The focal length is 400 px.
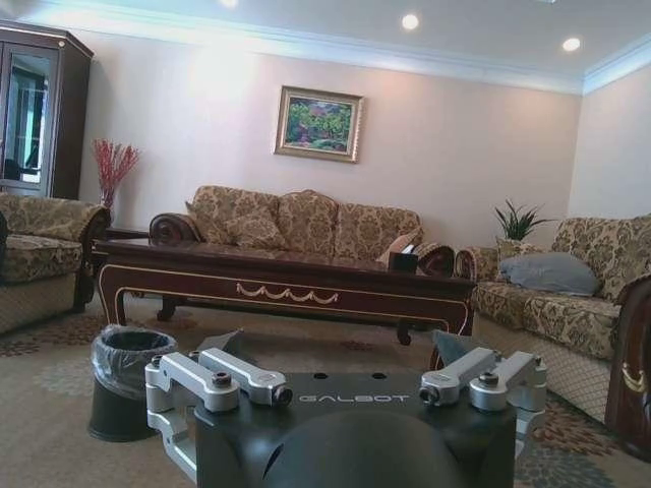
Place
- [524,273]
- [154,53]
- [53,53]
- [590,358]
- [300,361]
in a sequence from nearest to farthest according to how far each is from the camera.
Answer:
[590,358], [300,361], [524,273], [53,53], [154,53]

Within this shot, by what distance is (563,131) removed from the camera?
12.946ft

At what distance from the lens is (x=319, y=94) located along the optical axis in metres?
3.803

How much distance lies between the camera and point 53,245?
1.975 m

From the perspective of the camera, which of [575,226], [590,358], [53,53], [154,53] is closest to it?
[590,358]

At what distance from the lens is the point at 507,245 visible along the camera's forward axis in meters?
2.608

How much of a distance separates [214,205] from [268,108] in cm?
110.1

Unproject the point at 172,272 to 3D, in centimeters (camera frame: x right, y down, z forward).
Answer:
(-65.4, 11.7, 176.2)

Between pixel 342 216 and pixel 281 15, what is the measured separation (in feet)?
6.131

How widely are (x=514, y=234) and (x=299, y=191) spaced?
2.002 metres

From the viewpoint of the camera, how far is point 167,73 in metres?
3.751

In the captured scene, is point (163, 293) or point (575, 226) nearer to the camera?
point (163, 293)

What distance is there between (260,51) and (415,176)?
190.4cm

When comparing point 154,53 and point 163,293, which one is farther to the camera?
point 154,53

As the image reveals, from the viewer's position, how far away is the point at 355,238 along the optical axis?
353.0 centimetres

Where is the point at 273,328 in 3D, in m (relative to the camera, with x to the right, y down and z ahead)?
(-0.303, 0.529, 2.564)

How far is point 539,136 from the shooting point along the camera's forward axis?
393.7 centimetres

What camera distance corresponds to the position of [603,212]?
11.347 ft

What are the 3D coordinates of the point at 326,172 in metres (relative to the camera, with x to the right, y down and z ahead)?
(0.055, -0.717, 3.859)

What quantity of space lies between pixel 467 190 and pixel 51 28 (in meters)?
3.912

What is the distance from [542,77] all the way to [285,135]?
2611 millimetres

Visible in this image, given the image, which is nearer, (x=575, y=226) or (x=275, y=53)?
(x=575, y=226)

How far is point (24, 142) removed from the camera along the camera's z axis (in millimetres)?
3390
